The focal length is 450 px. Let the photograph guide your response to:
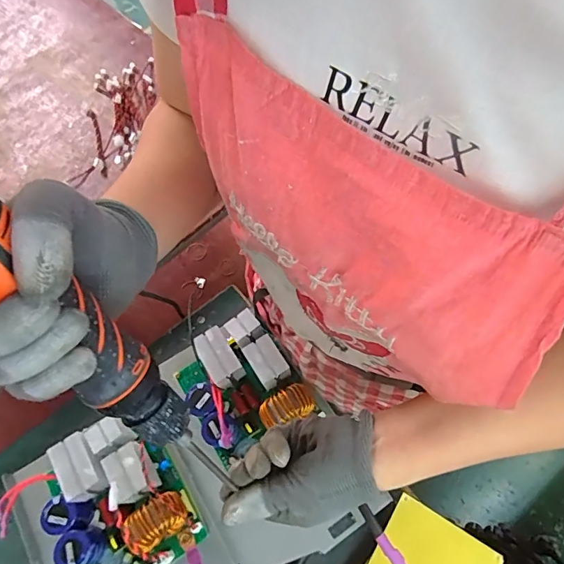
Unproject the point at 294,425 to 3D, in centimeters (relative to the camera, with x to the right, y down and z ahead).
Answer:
(1.1, 12.0, 37.2)

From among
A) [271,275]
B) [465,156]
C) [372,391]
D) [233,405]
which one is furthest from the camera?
[233,405]

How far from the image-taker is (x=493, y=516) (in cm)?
114.7

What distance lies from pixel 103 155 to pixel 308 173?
594 millimetres

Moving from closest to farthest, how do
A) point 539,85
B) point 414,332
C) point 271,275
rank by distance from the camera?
1. point 539,85
2. point 414,332
3. point 271,275

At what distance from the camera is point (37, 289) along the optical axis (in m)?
0.189

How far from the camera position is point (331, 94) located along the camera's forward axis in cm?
21.1

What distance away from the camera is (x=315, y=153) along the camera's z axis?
0.223 meters

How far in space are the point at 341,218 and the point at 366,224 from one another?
16 millimetres

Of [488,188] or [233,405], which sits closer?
[488,188]

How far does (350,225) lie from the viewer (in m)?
0.221

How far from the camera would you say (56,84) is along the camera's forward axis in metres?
0.821

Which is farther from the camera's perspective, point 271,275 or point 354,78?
point 271,275

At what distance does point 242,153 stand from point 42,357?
0.138 meters

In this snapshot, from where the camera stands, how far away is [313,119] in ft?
0.715

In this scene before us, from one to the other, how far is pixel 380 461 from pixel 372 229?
19.5 cm

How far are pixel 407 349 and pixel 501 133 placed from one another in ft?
0.363

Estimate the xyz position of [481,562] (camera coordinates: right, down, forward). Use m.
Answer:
(0.223, 0.313, 0.479)

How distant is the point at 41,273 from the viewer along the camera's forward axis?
19.0cm

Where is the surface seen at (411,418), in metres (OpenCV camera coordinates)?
(0.096, 0.101, 0.323)

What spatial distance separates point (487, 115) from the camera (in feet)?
0.558

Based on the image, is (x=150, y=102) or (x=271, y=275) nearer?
(x=271, y=275)

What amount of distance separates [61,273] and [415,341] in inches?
6.45
